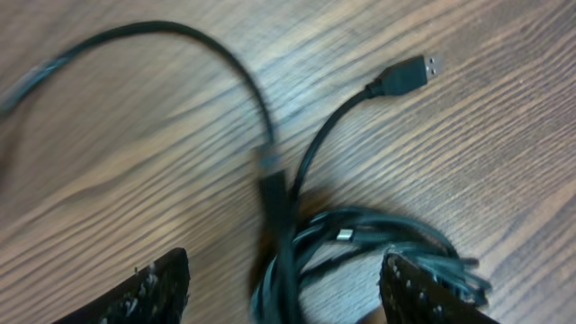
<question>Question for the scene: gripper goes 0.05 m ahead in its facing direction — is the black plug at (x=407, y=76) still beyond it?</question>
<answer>yes</answer>
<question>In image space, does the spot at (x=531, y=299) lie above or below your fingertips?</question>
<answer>below</answer>
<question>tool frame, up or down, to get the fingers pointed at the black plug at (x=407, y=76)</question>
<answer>up</answer>
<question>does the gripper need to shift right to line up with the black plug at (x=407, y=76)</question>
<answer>yes</answer>
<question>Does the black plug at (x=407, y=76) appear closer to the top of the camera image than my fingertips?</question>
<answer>yes</answer>
